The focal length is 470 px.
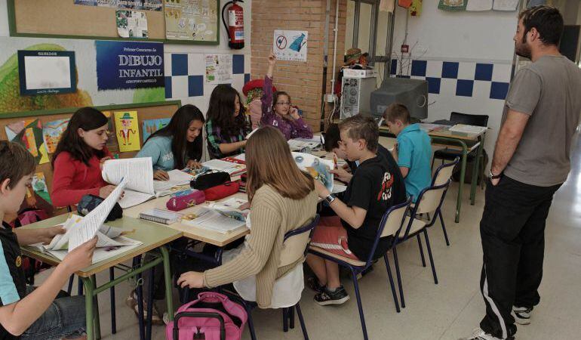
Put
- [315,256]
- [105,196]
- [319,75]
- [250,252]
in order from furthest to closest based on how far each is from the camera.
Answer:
[319,75] → [315,256] → [105,196] → [250,252]

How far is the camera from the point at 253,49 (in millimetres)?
5066

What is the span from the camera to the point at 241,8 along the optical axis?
183 inches

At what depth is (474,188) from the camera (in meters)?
4.77

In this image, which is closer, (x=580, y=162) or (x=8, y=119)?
(x=8, y=119)

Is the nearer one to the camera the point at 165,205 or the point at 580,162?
the point at 165,205

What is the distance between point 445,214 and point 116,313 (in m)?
3.07

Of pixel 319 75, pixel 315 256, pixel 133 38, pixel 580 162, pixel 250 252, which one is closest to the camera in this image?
pixel 250 252

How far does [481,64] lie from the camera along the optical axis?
5.62m

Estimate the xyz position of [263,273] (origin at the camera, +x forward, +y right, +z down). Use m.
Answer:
(2.00, -0.11, 0.43)

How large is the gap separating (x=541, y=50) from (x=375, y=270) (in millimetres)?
1750

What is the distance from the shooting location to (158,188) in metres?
2.62

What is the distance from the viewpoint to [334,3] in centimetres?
484

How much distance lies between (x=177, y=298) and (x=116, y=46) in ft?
6.70

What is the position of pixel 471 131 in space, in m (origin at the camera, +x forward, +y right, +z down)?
(4.48, 1.71, -0.37)

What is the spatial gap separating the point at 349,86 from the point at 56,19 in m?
2.67

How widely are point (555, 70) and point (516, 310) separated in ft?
4.48

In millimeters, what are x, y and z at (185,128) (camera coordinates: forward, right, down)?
(3033, -669, -268)

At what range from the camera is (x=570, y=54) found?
820 centimetres

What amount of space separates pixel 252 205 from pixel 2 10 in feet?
7.36

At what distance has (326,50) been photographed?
488 centimetres

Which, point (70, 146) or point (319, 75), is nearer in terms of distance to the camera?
point (70, 146)

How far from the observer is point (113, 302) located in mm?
2416
